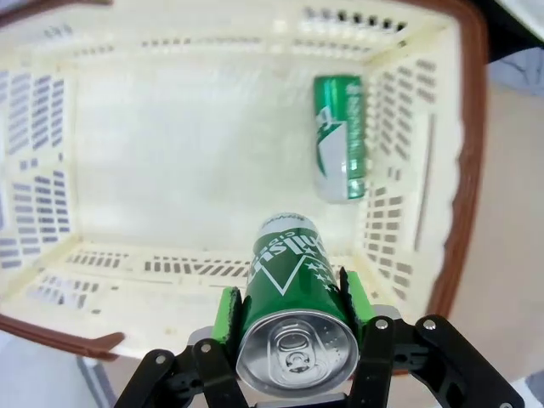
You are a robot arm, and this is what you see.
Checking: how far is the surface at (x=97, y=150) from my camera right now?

0.337 m

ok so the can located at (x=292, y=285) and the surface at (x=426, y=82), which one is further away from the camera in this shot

the surface at (x=426, y=82)

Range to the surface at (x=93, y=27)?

0.183 m

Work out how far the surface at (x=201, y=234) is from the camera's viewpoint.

0.367 m

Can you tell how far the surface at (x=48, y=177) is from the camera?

0.289 m

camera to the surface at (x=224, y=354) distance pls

0.099 m

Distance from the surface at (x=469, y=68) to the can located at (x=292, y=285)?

0.154 m

